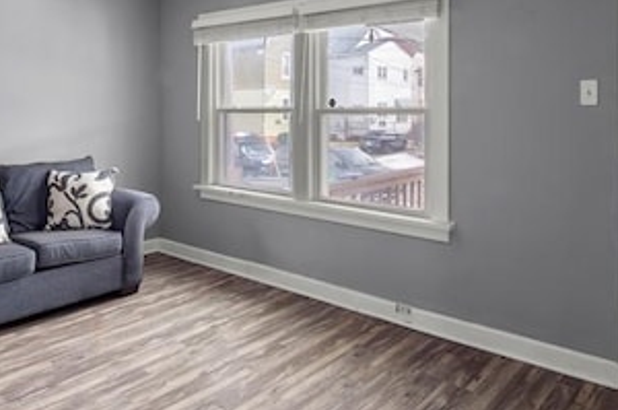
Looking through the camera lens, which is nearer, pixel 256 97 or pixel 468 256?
pixel 468 256

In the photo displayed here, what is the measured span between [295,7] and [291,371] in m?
2.46

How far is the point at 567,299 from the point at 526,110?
986 millimetres

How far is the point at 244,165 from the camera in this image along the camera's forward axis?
4.91 meters

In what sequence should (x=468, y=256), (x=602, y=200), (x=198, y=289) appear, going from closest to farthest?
(x=602, y=200)
(x=468, y=256)
(x=198, y=289)

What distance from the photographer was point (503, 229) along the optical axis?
10.4 feet

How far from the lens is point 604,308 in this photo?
2814 mm

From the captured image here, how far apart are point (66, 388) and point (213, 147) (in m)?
2.54

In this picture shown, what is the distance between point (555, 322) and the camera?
118 inches

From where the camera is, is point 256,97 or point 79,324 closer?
point 79,324

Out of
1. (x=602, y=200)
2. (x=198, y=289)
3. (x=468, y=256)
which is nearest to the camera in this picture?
(x=602, y=200)

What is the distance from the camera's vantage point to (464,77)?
330 cm

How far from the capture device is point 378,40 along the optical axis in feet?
12.5

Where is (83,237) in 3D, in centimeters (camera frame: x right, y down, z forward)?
(-145, 21, 398)

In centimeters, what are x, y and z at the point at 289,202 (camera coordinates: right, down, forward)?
(-13, -2, 435)

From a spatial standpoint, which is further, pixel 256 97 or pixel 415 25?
pixel 256 97

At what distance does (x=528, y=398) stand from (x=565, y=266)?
685 millimetres

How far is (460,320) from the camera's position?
3.39 m

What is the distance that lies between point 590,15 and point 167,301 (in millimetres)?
3086

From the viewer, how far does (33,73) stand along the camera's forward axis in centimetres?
459

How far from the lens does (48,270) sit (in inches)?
150

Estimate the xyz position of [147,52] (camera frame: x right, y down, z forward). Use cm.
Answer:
(-140, -133, 532)

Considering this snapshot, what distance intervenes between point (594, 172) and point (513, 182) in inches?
16.8
